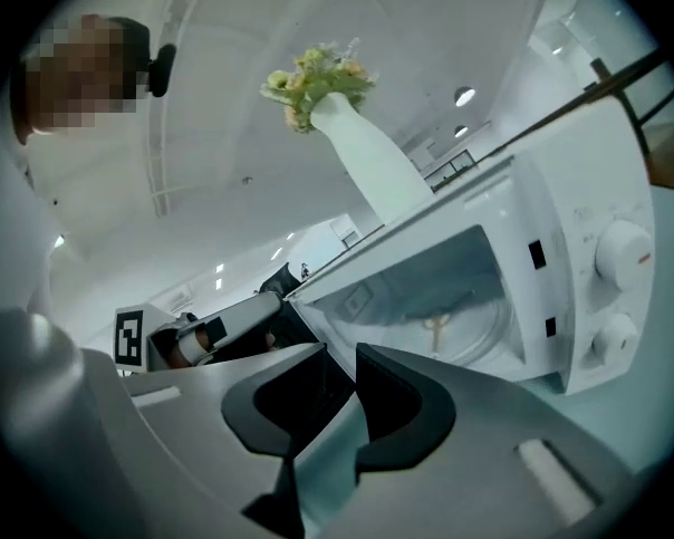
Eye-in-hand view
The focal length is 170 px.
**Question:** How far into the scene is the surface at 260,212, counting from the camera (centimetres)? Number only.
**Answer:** 340.2

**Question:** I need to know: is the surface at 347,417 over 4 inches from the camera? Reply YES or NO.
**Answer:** YES

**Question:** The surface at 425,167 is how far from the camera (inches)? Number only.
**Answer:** 195.2

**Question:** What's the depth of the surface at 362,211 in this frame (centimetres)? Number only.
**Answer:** 594.8

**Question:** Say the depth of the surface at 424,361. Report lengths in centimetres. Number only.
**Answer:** 7.5

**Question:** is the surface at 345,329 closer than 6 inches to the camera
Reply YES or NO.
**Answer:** NO

